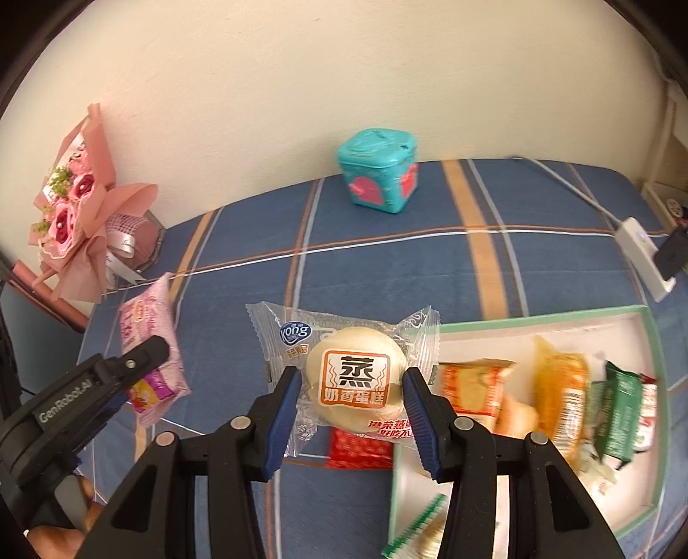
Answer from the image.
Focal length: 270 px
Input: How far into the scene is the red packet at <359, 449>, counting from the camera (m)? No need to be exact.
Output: Looks like 0.19 meters.
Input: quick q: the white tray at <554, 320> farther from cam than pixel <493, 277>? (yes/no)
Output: no
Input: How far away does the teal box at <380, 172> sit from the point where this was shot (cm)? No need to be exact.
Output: Roughly 26 centimeters.
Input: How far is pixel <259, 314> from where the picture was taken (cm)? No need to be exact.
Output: Pixel <259, 314> sits about 14 centimeters away.
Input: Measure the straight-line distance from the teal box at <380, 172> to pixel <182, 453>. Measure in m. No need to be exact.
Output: Looks like 0.28 meters.
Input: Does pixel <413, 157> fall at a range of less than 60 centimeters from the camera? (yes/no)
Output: yes
